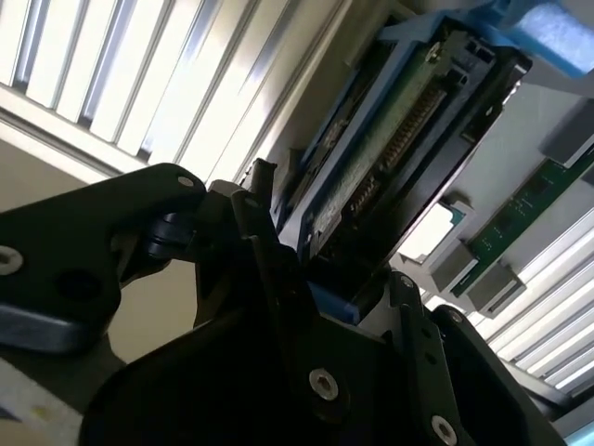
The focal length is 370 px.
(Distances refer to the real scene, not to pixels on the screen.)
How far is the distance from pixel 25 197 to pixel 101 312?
26.7 cm

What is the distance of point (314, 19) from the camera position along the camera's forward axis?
203 millimetres

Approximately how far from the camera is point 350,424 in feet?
0.209

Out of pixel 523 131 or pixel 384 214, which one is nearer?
pixel 384 214

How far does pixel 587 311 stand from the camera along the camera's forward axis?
0.300 m

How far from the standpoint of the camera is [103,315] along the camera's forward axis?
61 millimetres

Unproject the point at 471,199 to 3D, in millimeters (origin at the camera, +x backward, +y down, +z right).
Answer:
(-244, -15, 118)

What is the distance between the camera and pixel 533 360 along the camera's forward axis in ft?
1.087

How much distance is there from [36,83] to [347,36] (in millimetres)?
193

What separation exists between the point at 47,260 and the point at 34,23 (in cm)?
21.7

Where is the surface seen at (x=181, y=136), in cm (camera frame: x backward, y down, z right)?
(-24.0, -5.6, -7.5)

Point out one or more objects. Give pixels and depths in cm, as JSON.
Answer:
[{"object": "table", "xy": [168, 84], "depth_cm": 22.4}]

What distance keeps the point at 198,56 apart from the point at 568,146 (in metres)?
0.222

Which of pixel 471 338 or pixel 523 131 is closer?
pixel 471 338

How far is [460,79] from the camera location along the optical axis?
2.92 inches

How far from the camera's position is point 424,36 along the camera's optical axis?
92 mm

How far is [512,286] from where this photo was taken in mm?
257

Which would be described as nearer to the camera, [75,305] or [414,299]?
[75,305]
